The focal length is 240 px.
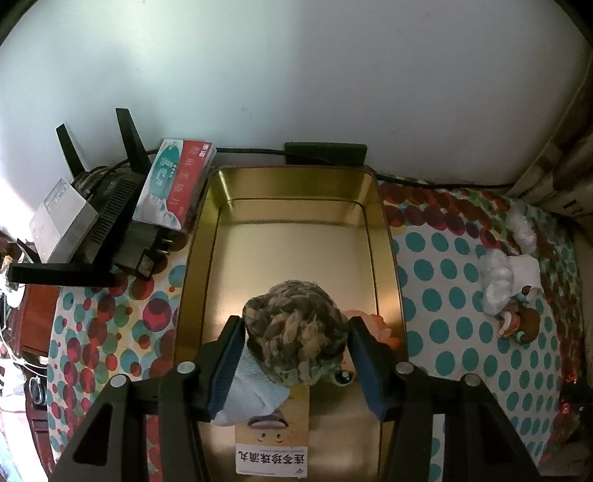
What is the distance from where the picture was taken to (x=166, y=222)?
221 millimetres

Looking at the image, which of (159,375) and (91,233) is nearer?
(159,375)

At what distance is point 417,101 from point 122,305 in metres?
0.382

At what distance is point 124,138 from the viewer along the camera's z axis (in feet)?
0.640

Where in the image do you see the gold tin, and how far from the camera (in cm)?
(385, 241), 18.1 cm

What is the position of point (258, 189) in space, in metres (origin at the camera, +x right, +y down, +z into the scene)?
(-0.038, -0.052, 0.234)

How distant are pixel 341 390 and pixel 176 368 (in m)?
0.143

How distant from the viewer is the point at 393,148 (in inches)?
10.60

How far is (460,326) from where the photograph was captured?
0.191m

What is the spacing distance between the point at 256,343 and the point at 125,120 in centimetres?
24.0

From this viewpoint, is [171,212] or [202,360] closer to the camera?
[202,360]

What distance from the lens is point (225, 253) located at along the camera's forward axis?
22.1 cm

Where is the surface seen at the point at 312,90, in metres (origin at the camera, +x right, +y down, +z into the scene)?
(0.016, -0.156, 0.213)

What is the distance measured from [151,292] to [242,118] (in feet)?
0.690

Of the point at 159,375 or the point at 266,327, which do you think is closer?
the point at 266,327

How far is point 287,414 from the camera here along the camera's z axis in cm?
12.8

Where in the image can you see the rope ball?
(295, 333)

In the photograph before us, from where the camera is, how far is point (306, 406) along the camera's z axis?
0.132 metres

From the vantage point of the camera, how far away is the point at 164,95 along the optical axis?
20.3cm
